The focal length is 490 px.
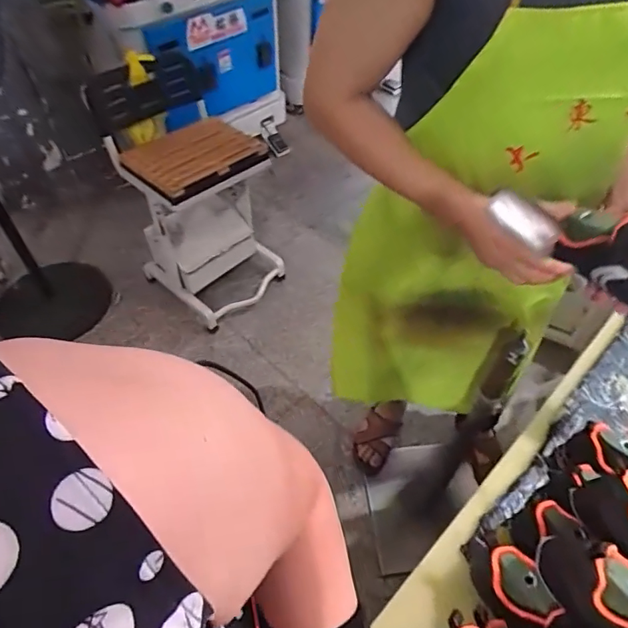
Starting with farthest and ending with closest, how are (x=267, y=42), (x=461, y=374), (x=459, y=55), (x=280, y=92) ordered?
1. (x=280, y=92)
2. (x=267, y=42)
3. (x=461, y=374)
4. (x=459, y=55)

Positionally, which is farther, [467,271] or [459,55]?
[467,271]

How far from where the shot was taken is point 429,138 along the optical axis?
685 mm

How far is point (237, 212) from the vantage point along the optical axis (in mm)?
1923

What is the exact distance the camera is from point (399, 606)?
0.642 metres

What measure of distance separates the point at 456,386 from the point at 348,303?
333mm

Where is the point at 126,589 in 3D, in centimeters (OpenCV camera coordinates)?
(-6.2, 9.1, 16.1)

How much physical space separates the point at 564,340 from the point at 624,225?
115.1 centimetres

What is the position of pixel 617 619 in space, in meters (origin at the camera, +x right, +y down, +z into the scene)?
(0.292, 0.294, 0.471)

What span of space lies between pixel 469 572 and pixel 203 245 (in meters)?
1.524

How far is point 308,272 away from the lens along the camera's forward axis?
2004 mm

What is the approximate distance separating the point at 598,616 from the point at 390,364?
2.342 feet

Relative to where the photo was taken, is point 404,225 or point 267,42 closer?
point 404,225

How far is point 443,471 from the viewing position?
1439 millimetres

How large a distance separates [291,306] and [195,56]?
4.065 feet

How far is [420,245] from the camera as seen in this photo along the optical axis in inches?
33.81

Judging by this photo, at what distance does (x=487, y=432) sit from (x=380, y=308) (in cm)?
65.5

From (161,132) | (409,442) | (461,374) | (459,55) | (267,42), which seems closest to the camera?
(459,55)

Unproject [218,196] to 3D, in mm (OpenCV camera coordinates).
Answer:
(-372, -457, 1904)

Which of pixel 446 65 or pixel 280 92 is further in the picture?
pixel 280 92

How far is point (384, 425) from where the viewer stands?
1.544m

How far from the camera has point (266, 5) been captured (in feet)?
7.040

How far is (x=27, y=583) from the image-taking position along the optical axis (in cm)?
14.1
